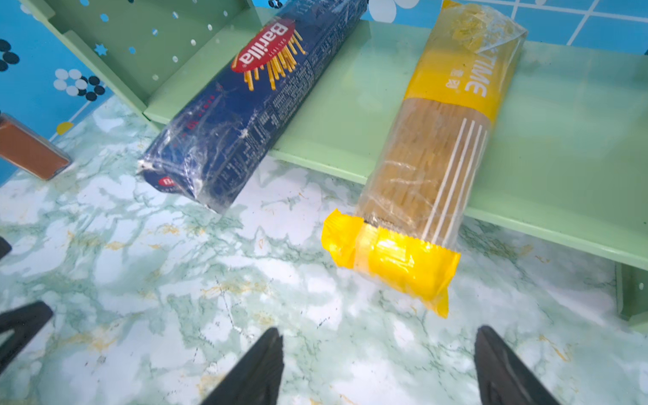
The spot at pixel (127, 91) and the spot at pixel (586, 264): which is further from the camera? spot at pixel (127, 91)
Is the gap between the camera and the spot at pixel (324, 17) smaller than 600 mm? Yes
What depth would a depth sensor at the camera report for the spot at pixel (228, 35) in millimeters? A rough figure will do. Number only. 370
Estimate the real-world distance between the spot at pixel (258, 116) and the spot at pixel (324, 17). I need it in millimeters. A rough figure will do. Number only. 134
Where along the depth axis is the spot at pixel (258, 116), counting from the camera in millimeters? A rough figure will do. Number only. 230
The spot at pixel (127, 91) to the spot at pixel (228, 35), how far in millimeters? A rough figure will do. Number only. 132
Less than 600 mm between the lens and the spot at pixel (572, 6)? Yes
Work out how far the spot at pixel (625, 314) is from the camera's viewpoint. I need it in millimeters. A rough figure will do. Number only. 221
